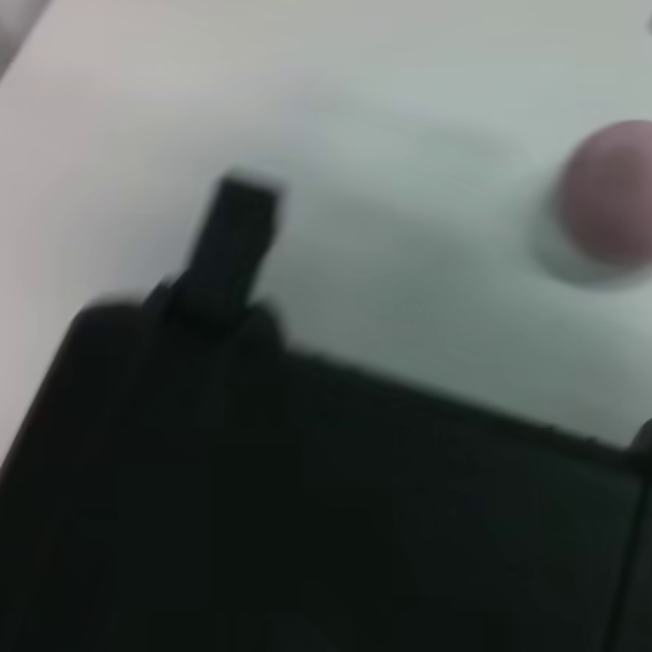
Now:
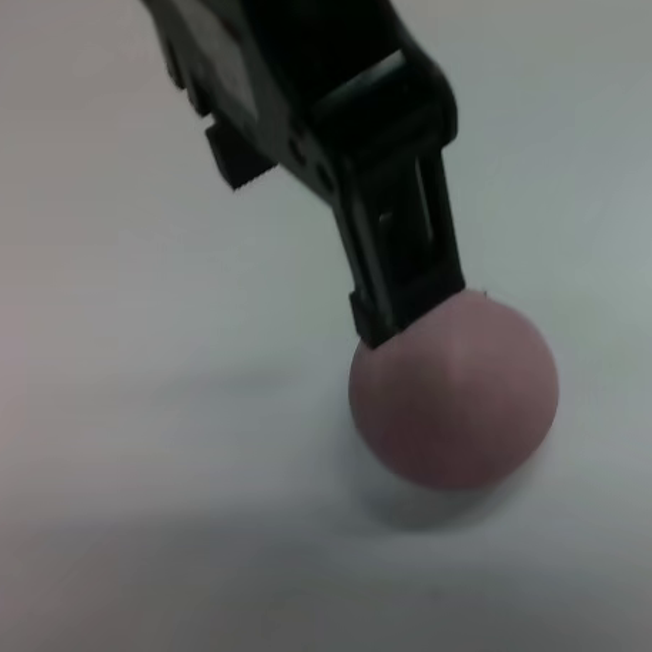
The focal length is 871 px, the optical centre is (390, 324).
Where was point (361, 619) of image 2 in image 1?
[503, 328]
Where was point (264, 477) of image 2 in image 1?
[473, 213]
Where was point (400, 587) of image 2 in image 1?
[538, 317]
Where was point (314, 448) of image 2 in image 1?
[515, 207]
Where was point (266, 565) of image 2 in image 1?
[452, 269]
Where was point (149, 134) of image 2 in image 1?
out of view
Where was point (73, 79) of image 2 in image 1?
out of view
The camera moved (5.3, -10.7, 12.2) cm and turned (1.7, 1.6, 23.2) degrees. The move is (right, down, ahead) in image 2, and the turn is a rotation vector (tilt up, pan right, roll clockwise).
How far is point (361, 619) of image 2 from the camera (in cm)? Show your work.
Match in image 1: (503, 328)
Lens distortion: small
Corrected for the turn = (503, 328) rotated by (-1.7, -1.6, -23.2) degrees = (477, 313)
Parallax in y = 313 - 619 = -306 px
Pixels from centre = 313 - 324 = -11 px
Depth = (focal length × move down - pixels from centre × move ahead) / parallax = (871 × (-10.7) - (-11) × 12.2) / (-306) = (-9319.7 - (-134.2)) / (-306) = -9185.5 / (-306) = 30.0 cm
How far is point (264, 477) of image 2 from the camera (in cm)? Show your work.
Match in image 1: (473, 213)
Lens distortion: small
Corrected for the turn = (473, 213) rotated by (-1.7, -1.6, -23.2) degrees = (404, 220)
Parallax in y = 220 - 477 = -257 px
Pixels from centre = 220 - 324 = -104 px
Depth = (focal length × move down - pixels from centre × move ahead) / parallax = (871 × (-10.7) - (-104) × 12.2) / (-257) = (-9319.7 - (-1268.8)) / (-257) = -8050.9 / (-257) = 31.3 cm
